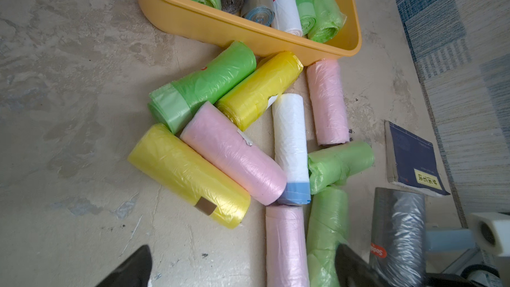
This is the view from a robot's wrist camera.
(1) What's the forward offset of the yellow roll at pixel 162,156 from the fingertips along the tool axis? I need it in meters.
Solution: 0.091 meters
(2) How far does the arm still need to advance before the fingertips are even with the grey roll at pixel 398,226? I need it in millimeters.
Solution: 80 millimeters
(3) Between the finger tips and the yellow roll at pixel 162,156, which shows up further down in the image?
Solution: the finger tips
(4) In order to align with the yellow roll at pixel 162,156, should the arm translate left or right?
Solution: left
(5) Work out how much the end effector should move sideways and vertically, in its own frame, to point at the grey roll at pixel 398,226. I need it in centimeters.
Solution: 16.5 centimeters to the right, then 7.5 centimeters down
